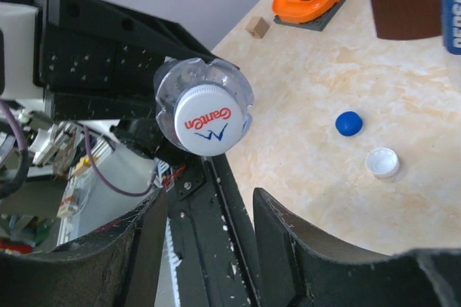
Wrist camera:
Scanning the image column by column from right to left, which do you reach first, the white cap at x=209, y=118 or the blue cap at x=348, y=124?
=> the blue cap
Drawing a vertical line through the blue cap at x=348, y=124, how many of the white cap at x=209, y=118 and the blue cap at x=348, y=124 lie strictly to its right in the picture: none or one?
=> none
